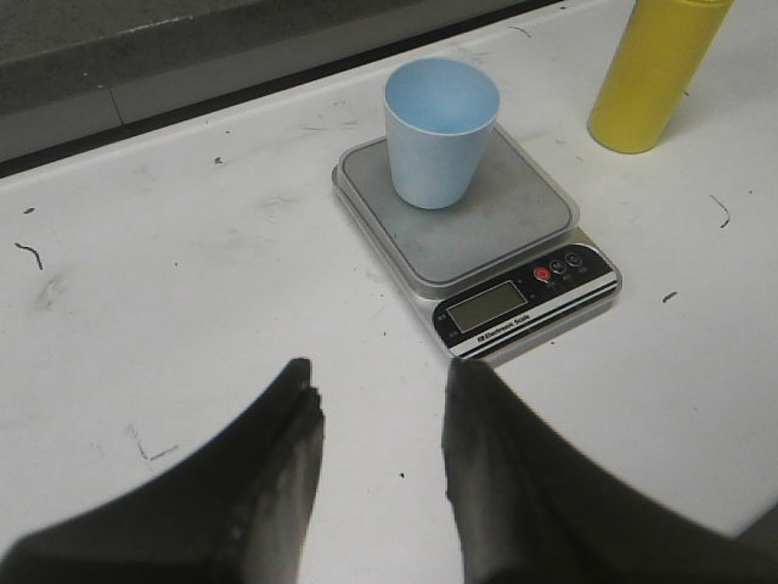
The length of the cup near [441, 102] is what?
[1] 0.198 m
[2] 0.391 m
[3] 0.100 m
3
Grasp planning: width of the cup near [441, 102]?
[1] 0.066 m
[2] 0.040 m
1
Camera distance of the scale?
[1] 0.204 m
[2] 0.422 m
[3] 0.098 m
2
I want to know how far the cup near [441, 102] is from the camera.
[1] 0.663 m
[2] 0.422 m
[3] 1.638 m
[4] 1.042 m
2
